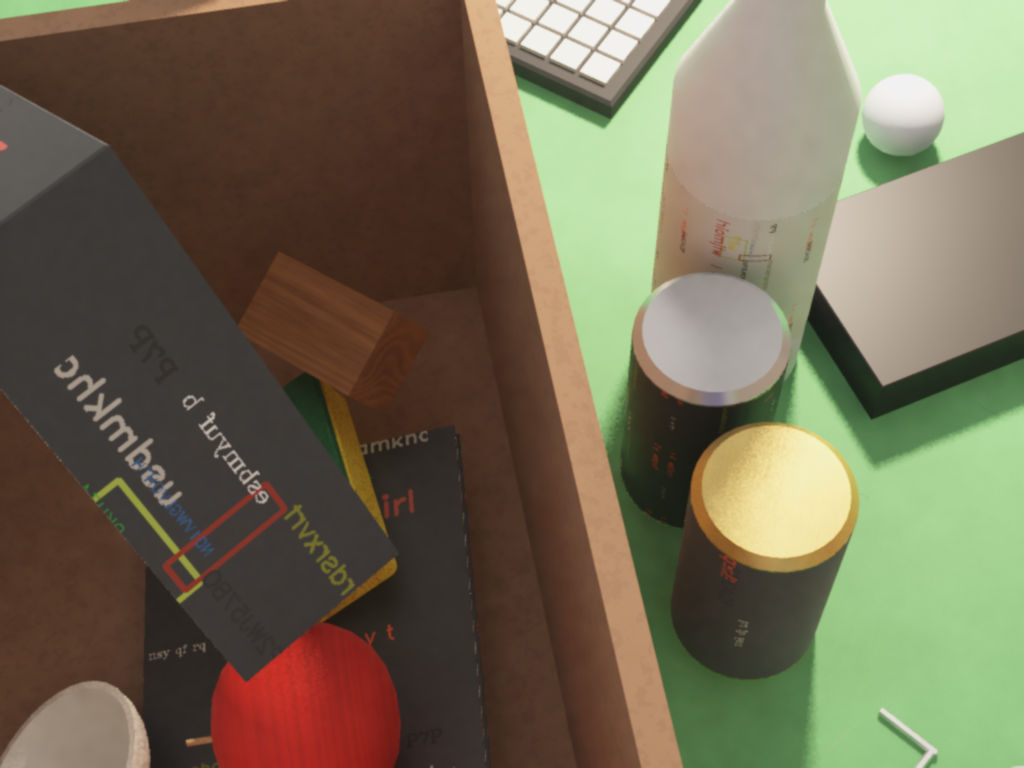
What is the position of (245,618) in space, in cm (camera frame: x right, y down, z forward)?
(-8.3, 7.3, 51.1)

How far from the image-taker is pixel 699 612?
27.28 inches

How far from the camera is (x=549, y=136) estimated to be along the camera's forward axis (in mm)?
894

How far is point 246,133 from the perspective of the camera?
0.710m

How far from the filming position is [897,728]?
2.354 ft

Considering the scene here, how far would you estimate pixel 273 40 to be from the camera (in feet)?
2.184

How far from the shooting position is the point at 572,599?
609 millimetres

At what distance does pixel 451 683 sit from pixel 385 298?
0.231m

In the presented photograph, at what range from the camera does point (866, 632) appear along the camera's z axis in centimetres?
74.3

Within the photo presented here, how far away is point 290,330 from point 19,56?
161 millimetres

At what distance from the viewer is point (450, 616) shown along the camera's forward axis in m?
0.694

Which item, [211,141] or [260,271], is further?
[260,271]

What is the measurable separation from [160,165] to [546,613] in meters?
0.260

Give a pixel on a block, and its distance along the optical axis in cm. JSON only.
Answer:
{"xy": [332, 332], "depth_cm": 71.1}

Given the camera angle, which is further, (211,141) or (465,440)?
(465,440)

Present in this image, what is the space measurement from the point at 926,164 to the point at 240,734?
489 millimetres

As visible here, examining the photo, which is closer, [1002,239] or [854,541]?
[854,541]

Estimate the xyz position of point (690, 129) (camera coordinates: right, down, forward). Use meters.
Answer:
(0.071, -0.101, 0.655)
